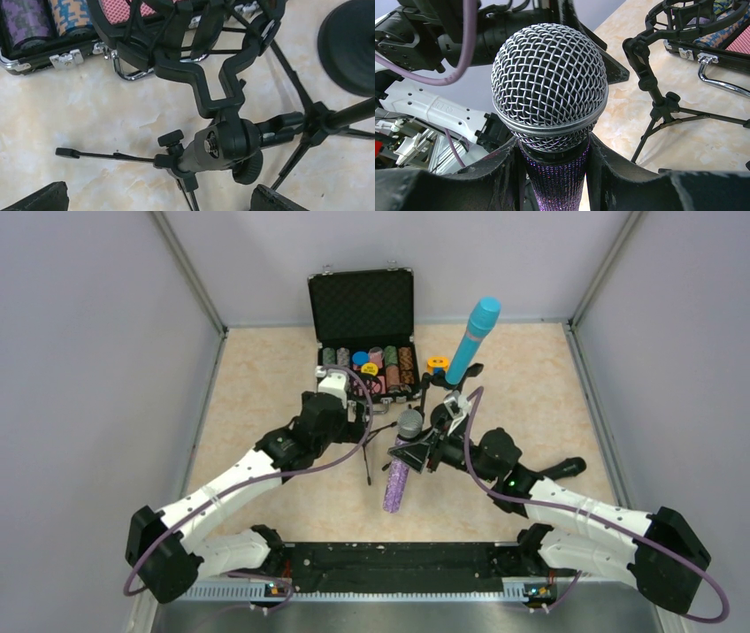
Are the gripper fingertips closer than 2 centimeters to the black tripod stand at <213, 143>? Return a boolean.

False

